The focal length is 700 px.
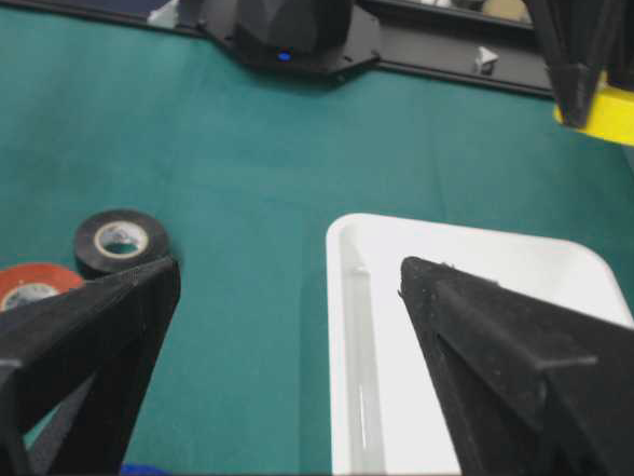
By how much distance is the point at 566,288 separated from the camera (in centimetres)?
54.7

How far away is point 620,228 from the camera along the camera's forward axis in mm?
632

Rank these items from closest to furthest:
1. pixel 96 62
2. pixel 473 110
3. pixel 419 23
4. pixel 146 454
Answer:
pixel 146 454 → pixel 96 62 → pixel 473 110 → pixel 419 23

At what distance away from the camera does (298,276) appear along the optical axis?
510 mm

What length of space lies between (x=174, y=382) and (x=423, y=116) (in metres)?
0.396

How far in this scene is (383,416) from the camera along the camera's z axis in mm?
439

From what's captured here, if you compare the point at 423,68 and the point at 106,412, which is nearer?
the point at 106,412

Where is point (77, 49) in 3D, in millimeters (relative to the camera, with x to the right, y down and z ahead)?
(-231, -182, 672)

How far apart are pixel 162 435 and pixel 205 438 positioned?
0.081 ft

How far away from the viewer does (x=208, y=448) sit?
0.398 metres

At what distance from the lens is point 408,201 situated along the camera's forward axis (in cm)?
59.7

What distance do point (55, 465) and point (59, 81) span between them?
57.6cm

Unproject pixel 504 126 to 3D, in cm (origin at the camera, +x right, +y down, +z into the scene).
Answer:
(19.0, -11.3, 71.6)

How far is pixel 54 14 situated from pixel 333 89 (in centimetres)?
29.4

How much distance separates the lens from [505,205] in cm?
62.1

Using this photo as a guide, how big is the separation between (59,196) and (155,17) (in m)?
0.281

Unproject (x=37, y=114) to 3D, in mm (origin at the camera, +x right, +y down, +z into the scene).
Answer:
(-236, -104, 587)

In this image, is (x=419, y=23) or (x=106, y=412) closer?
(x=106, y=412)

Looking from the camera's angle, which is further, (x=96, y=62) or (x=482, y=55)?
(x=482, y=55)

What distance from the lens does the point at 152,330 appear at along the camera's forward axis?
0.137 metres

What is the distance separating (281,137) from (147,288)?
507 mm

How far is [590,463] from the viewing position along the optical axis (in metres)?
0.078

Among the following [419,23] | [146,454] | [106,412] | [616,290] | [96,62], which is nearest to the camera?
[106,412]
